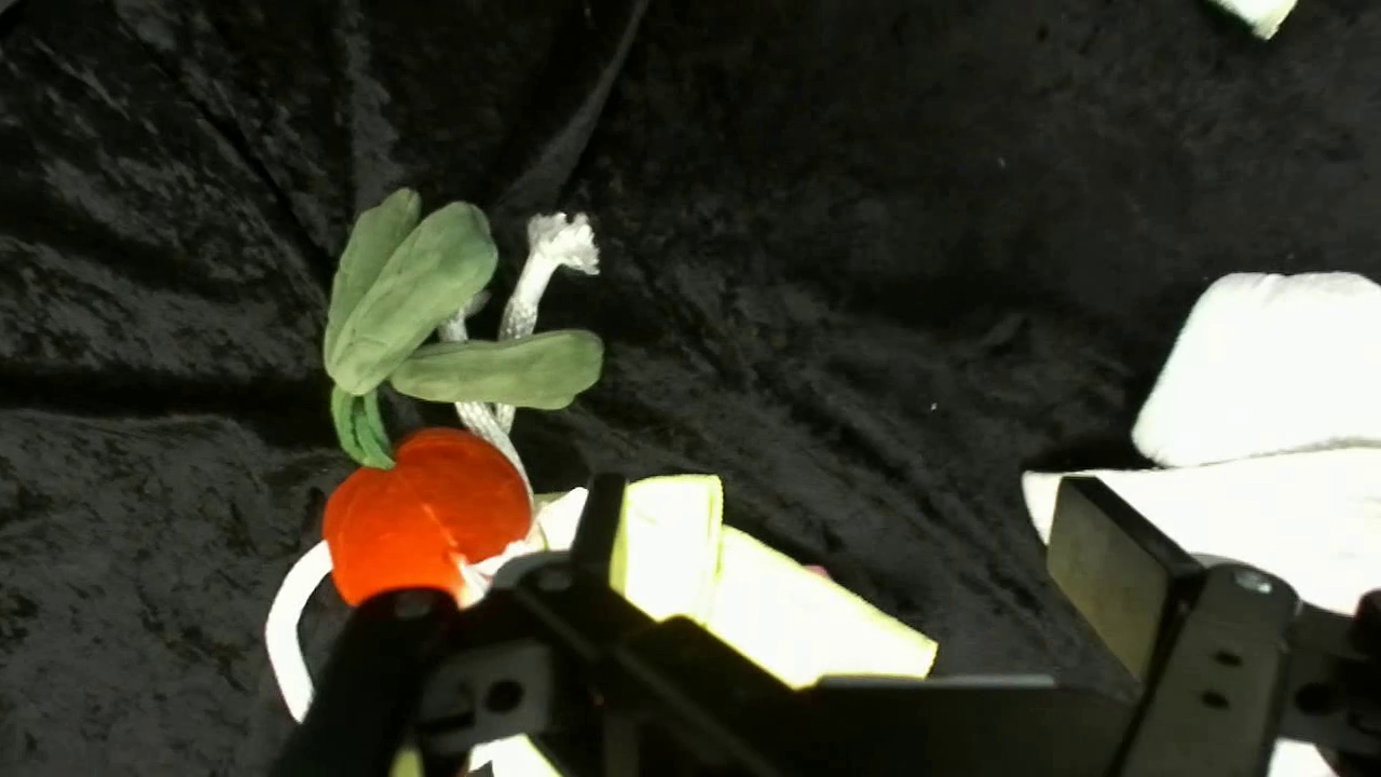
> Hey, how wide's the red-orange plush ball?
5.1cm.
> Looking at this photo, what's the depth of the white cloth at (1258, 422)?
27.0cm.
